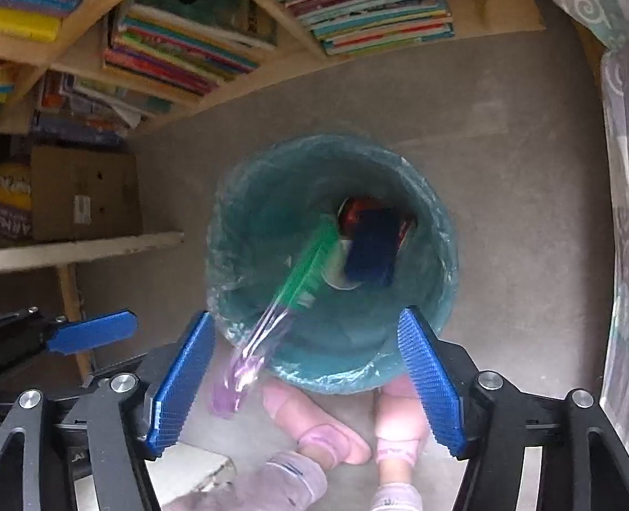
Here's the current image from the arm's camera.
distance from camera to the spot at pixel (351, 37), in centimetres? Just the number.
45.9
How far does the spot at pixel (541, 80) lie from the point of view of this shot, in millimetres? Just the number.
413
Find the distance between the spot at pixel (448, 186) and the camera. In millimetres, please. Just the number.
500
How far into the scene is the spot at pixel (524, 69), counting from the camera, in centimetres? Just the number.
42.1
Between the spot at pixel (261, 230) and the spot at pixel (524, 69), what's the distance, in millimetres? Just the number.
489
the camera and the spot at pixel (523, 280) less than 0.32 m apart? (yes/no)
No
